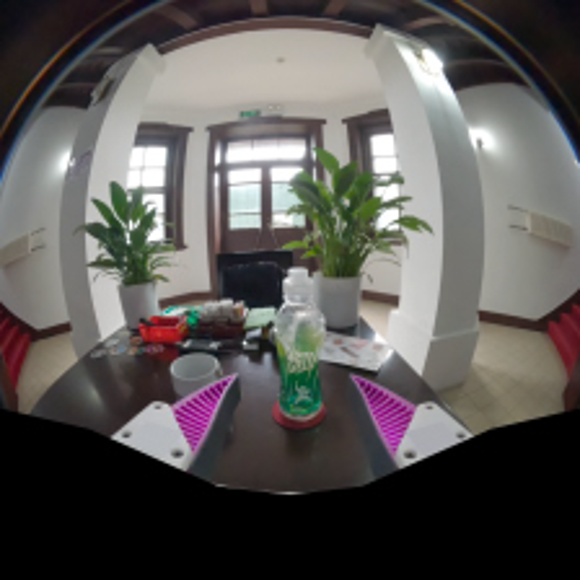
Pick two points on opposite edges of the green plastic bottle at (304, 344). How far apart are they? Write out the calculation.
Physical size ≈ 5.6 cm
Opposite edges: (278, 344), (322, 344)
Apparent size = 322 - 278 = 44 px
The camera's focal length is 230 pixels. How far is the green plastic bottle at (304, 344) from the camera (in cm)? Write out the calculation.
Distance from the camera = focal length · physical size / apparent size = 230 · 5.6 / 44 = 29.3 cm
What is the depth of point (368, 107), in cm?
254.7
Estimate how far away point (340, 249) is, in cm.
66.1
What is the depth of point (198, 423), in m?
0.085
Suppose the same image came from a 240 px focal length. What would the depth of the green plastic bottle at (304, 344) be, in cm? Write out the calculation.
Distance from the camera = focal length · physical size / apparent size = 240 · 5.6 / 44 = 30.5 cm
